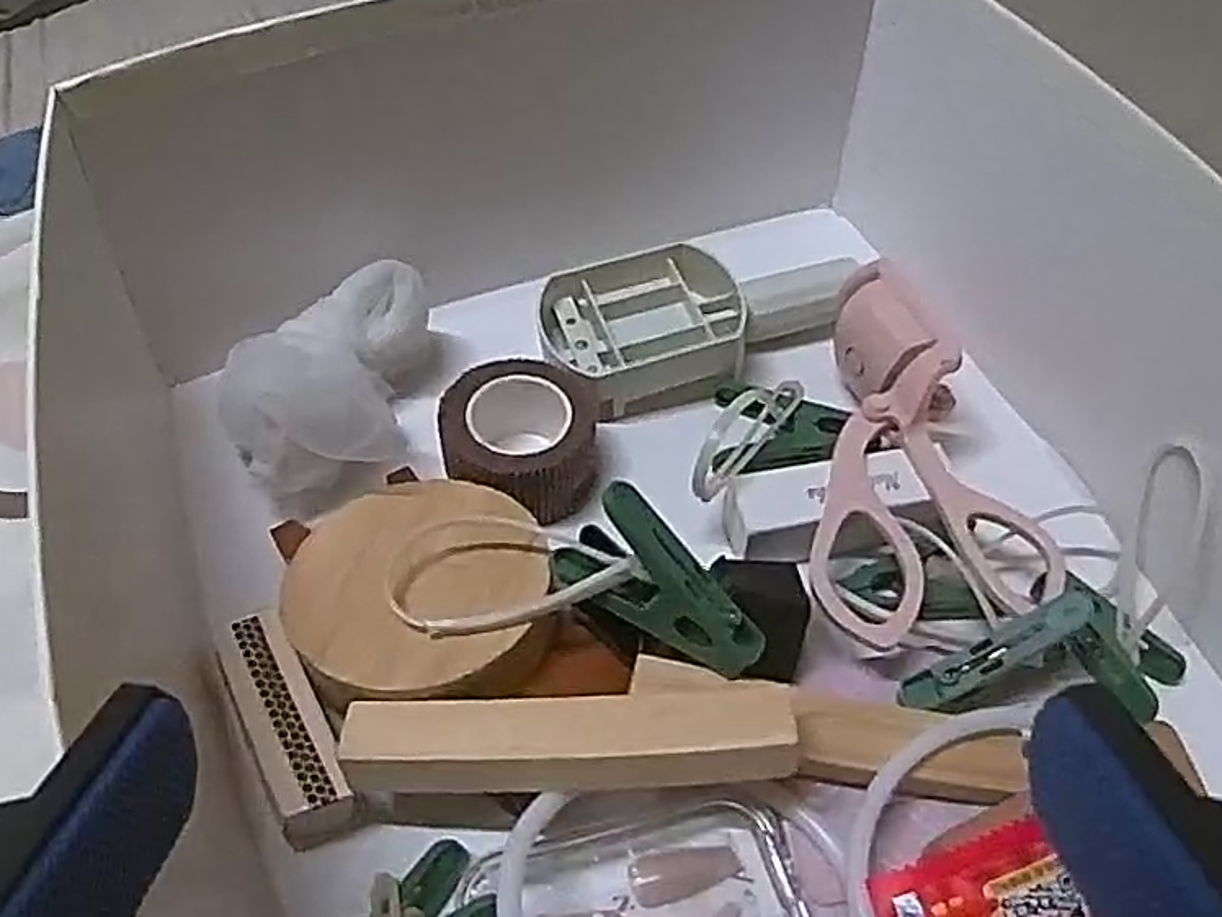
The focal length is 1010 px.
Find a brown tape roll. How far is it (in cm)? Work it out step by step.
Position in the image: (517, 420)
Opposite edges: (446, 391), (597, 467)
Size in the image = sqrt((597 - 446)^2 + (467 - 391)^2) = 169 px
Actual size ≈ 4.7 cm
Distance from the camera = focal length * actual size / size in the image = 1010 * 4.7 / 169 = 28.1 cm
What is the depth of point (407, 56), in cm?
26.3
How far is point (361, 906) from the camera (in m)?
0.203
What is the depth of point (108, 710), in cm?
9.7
